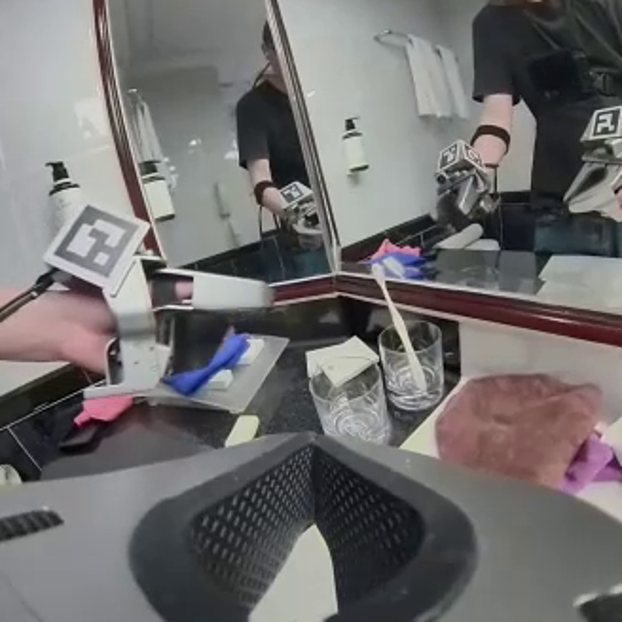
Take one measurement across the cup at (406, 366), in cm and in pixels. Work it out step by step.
True span ≈ 7.2 cm
Edge pixels: (383, 369), (441, 364)
Span in the image = √((441 - 383)² + (369 - 364)²) = 58 px
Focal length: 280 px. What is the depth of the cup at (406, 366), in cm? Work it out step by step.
Depth = focal length × true span / span in the image = 280 × 7.2 / 58 = 34.8 cm
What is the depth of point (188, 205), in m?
1.621
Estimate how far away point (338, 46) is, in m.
0.793
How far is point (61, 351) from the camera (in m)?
0.186
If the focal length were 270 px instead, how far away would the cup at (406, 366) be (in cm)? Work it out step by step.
Depth = focal length × true span / span in the image = 270 × 7.2 / 58 = 33.5 cm
